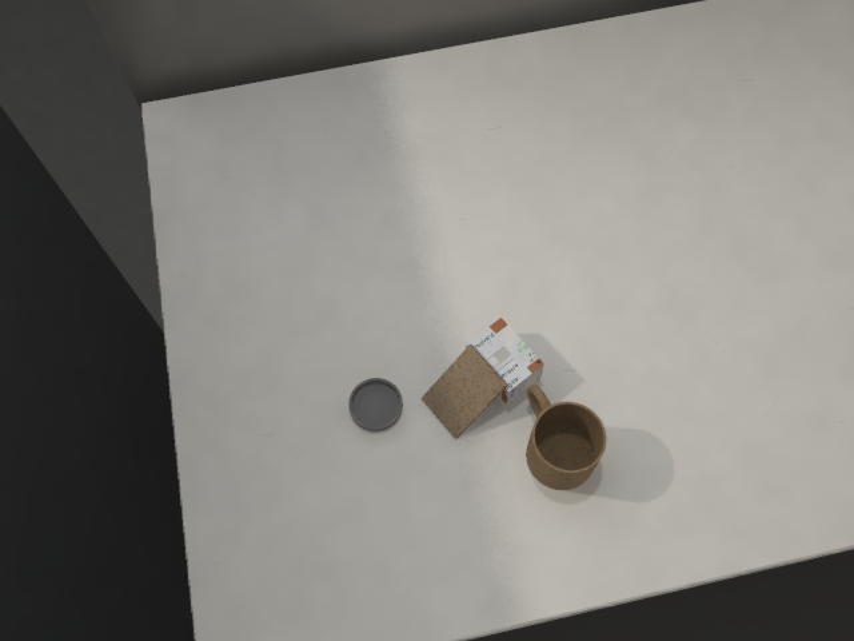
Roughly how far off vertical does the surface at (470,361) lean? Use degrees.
54
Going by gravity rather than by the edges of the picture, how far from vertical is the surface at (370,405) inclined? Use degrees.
90
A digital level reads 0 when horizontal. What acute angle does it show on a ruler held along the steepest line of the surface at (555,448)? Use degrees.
0
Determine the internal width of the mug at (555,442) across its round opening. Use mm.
69
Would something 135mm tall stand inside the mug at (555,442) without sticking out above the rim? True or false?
False.
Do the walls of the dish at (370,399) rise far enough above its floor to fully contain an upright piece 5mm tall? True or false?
True.
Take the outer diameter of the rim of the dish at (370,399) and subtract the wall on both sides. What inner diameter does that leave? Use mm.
54
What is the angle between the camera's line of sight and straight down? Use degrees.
25
